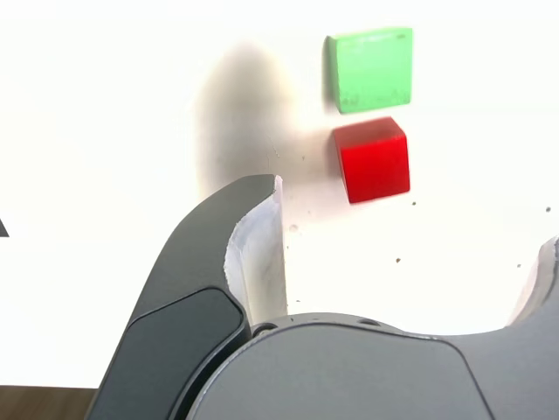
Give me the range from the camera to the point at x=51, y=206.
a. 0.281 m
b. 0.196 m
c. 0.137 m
a

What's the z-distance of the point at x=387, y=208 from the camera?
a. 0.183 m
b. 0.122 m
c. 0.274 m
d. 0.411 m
c

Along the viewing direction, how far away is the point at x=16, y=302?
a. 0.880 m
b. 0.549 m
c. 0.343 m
c

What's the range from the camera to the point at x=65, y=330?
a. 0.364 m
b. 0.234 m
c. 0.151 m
a

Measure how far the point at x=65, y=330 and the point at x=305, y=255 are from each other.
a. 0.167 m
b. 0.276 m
b

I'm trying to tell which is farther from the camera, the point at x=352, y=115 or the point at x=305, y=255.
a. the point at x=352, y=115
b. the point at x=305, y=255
b

